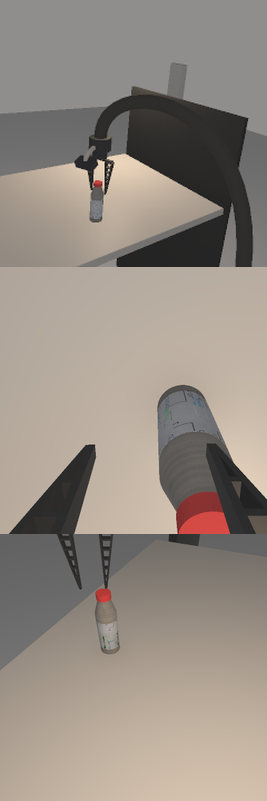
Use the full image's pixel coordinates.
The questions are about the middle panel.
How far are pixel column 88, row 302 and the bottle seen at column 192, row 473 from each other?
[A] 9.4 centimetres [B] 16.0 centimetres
[B]
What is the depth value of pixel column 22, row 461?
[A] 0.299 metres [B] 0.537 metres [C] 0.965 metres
[A]
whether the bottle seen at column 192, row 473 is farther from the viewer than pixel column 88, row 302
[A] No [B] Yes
[A]
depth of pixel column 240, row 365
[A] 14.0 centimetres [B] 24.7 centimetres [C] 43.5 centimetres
[B]
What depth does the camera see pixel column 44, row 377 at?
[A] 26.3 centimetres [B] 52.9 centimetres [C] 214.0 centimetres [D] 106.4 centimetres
[A]
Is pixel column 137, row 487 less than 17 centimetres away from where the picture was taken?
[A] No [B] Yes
[A]
